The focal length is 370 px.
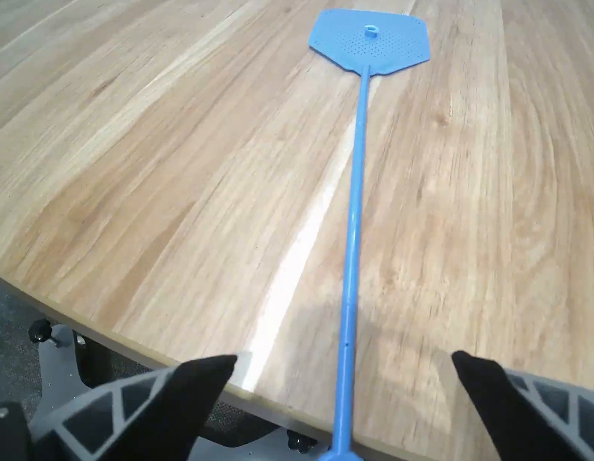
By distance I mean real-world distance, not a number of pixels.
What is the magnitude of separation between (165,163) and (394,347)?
0.555 feet

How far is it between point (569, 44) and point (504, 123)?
213 millimetres

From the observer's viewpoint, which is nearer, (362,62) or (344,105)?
(344,105)

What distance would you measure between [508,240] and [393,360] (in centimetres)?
9.3

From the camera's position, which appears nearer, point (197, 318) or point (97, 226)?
point (197, 318)

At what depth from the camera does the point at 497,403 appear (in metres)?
0.08

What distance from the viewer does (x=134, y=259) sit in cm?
18.2

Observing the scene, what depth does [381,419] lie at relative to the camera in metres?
0.13

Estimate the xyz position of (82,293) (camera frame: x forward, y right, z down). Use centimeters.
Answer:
(17.1, -10.2, 2.9)

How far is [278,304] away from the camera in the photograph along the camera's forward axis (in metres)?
0.16

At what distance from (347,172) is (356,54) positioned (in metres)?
0.14

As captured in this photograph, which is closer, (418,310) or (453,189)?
(418,310)

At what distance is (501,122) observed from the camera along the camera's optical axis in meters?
0.24

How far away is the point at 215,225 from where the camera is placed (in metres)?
0.19

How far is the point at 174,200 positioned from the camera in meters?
0.21

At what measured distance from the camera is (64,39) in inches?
14.56

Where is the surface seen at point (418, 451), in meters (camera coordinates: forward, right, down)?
(0.118, 0.043, 0.080)
